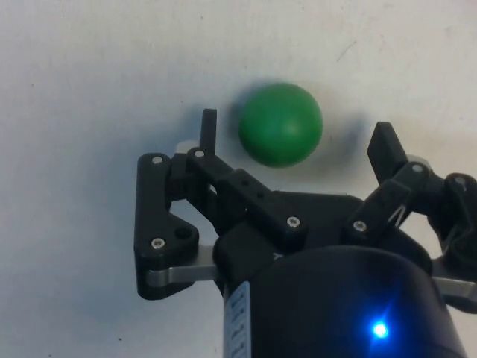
Q1. For a two-finger grasp, how wide is the ball?
(a) 11.3 centimetres
(b) 4.2 centimetres
(c) 6.9 centimetres
A1. (b) 4.2 centimetres

